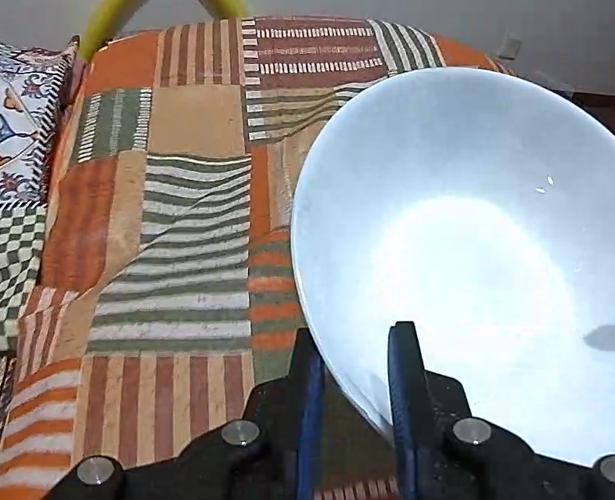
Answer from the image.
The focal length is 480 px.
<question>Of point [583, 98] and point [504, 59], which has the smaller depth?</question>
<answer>Point [504, 59].</answer>
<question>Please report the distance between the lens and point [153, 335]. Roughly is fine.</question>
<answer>334 mm.</answer>
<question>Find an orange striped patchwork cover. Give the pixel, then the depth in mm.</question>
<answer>[188, 211], 481 mm</answer>
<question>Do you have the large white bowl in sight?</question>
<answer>Yes.</answer>
